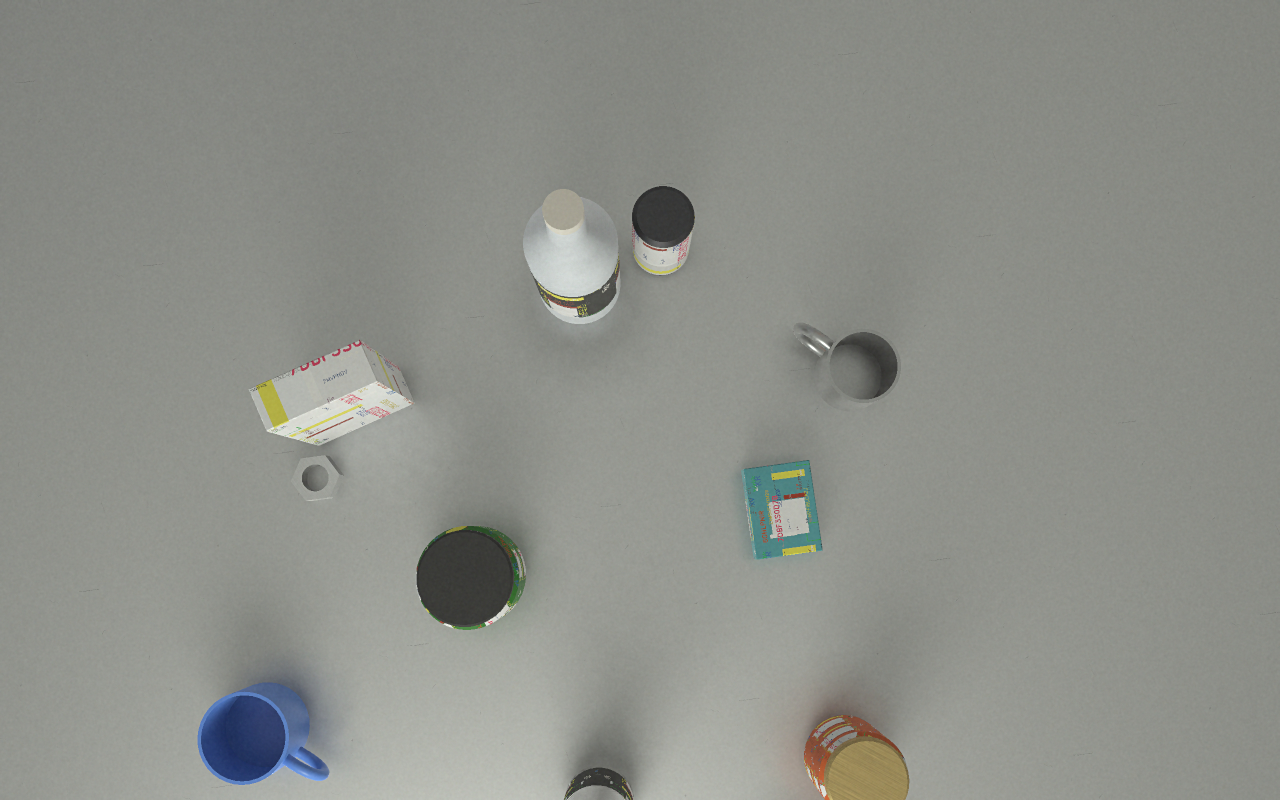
need distance the bottle at (573, 257) to the box at (781, 510)
Roughly is fine.
Answer: About 0.3 meters.
i need the depth for the jar at (855, 761)
Roughly is fine.
Answer: About 1.1 meters.
Guess how far the box at (781, 510) is from the lens. Roughly is fine.
Answer: About 1.2 meters.
Is the spot at pixel (812, 549) further back in the scene than the bottle at (573, 257)?
Answer: Yes.
Report the point-to-point distance between the jar at (855, 761) and the can at (662, 229). Roughly is fine.
Answer: About 0.5 meters.
What depth does the camera see the can at (662, 229) at? Roughly is fine.
Answer: About 1.2 meters.
what is distance of the spot at pixel (326, 483) to the camera
Roughly is fine.
Answer: About 1.3 meters.
